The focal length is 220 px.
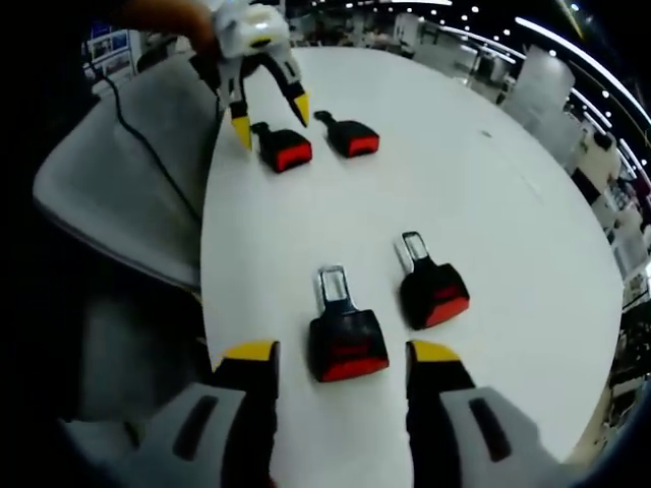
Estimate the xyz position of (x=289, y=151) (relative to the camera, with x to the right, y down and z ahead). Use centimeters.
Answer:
(-4.8, -11.0, 22.3)

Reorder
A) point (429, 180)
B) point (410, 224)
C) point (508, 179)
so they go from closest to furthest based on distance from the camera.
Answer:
point (410, 224), point (429, 180), point (508, 179)

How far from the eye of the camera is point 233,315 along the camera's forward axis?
0.16 meters

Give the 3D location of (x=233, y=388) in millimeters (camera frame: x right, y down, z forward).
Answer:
(-36, 52, 61)

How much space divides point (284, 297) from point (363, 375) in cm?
8.7

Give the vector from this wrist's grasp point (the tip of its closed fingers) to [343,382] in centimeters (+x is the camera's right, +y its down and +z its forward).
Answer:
(0.4, 3.7, 1.1)

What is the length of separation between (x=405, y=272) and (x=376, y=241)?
4.0 cm

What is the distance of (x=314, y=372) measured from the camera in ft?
0.44

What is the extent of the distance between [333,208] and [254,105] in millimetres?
346

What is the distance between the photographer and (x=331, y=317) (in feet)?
0.45

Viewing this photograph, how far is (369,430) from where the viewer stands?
0.12 metres

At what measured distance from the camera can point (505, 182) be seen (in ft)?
0.93

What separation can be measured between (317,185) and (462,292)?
18.2 centimetres

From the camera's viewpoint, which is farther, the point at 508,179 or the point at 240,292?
the point at 508,179

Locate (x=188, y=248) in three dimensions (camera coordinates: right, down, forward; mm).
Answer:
(-149, 0, 188)

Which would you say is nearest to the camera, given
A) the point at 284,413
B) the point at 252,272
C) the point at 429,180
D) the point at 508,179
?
the point at 284,413

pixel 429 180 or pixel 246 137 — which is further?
pixel 429 180

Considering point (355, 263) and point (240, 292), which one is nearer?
point (240, 292)

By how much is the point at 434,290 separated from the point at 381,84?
62.2 cm

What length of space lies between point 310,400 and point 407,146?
342mm

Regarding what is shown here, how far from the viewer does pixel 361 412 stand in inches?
4.91

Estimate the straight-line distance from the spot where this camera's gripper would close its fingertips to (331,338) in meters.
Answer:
0.008

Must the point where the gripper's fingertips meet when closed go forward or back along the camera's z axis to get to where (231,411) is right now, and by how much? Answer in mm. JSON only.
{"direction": "back", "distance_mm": 79}

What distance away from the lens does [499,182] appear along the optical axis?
0.28 metres

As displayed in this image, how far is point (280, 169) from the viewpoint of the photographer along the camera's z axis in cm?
23.4

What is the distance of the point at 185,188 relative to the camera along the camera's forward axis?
0.720 ft

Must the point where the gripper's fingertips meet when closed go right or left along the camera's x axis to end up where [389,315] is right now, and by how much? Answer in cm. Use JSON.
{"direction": "right", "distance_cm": 4.2}
